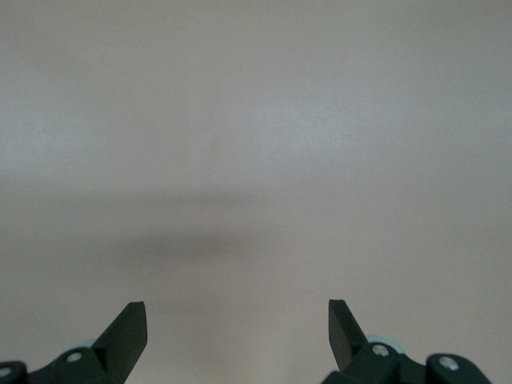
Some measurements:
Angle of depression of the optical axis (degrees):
84
